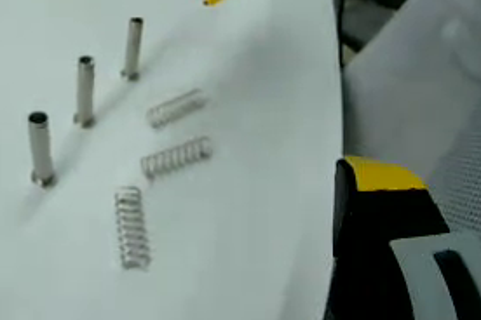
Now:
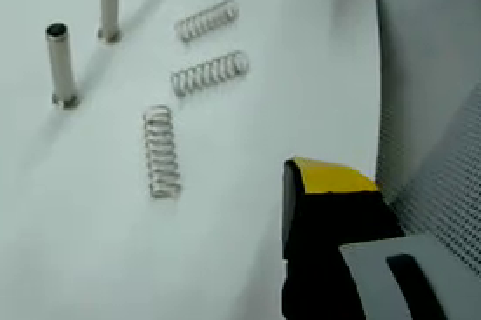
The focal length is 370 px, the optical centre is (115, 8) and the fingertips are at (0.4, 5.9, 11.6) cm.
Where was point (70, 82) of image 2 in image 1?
[48, 163]
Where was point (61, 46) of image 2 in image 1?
[42, 132]
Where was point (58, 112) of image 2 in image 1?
[36, 189]
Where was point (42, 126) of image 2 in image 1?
[21, 200]
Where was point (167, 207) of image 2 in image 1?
[137, 276]
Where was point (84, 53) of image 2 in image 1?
[60, 136]
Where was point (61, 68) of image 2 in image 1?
[41, 151]
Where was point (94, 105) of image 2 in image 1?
[70, 184]
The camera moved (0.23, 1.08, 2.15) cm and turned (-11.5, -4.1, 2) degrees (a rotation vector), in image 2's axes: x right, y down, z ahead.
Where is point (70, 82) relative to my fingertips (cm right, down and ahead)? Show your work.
In image 1: (48, 163)
Lens distortion: too large to triangulate
Estimated depth ≈ 20.5 cm
Right of the camera = (x − centre x) × depth / focal length = (70 − 115) × 20.5 / 370 = -2.5 cm
Down from the camera = (y − centre y) × depth / focal length = (82 − 8) × 20.5 / 370 = 4.1 cm
From the fingertips = (right, down, depth) − fingertips = (-2.5, 4.1, 20.5) − (0.4, 5.9, 11.6) = (-2.9, -1.8, 8.9) cm
Would closing now pinch that exact spot? no
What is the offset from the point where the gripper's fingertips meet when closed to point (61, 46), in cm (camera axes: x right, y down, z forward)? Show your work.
In image 1: (42, 132)
Lens distortion: too large to triangulate
Estimated depth ≈ 18.3 cm
Right of the camera = (x − centre x) × depth / focal length = (61 − 115) × 18.3 / 370 = -2.7 cm
Down from the camera = (y − centre y) × depth / focal length = (46 − 8) × 18.3 / 370 = 1.9 cm
From the fingertips = (right, down, depth) − fingertips = (-2.7, 1.9, 18.3) − (0.4, 5.9, 11.6) = (-3.1, -4.0, 6.7) cm
Would closing now pinch that exact spot? no
